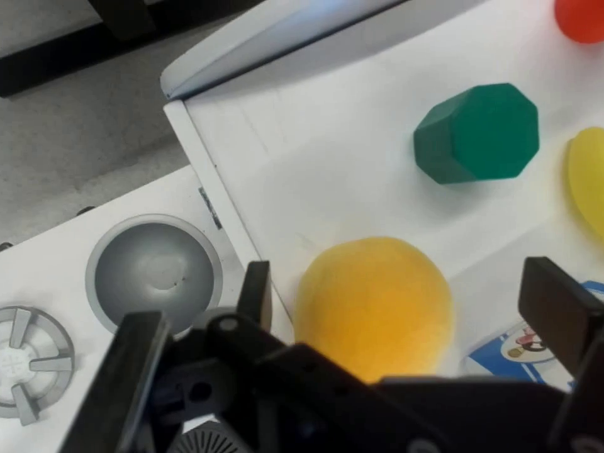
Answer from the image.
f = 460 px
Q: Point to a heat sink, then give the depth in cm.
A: Not in the image
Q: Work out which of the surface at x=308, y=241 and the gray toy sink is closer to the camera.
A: surface at x=308, y=241
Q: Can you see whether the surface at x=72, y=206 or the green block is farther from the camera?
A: surface at x=72, y=206
